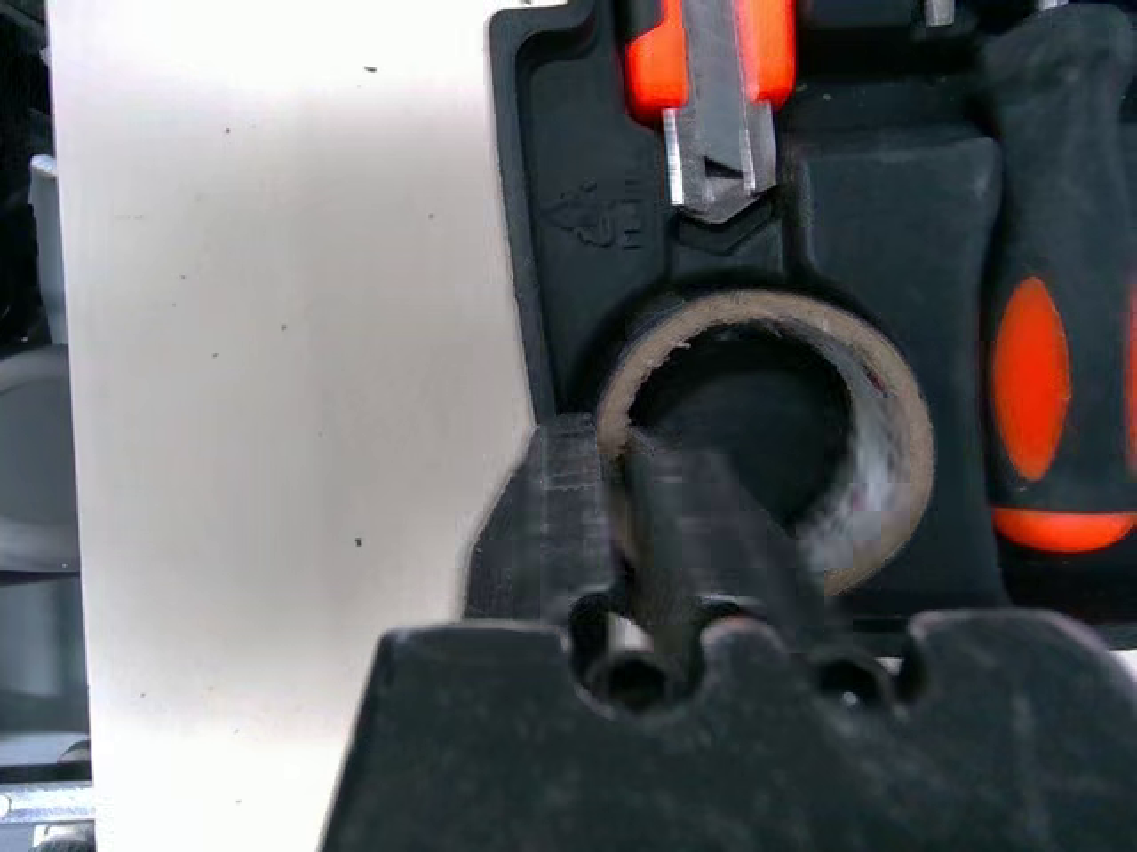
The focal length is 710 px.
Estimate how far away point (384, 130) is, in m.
0.144
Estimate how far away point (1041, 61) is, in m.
0.117
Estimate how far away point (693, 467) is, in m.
0.094
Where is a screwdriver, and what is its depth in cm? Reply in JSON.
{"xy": [707, 63], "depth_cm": 11.8}
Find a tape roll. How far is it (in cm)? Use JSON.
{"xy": [855, 528], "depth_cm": 11.6}
